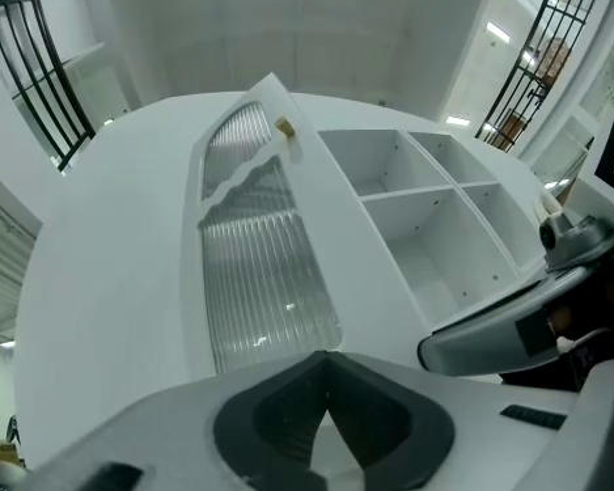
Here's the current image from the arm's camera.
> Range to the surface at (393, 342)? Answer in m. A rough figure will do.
About 0.13 meters from the camera.
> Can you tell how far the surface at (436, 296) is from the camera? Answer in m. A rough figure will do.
Close to 0.53 meters.
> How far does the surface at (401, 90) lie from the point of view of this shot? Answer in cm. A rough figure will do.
Depth: 351 centimeters.
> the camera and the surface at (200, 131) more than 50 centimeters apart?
Yes.
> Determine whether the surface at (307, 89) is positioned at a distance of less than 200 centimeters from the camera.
No.
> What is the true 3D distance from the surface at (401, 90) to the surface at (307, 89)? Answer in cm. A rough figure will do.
~214 centimeters
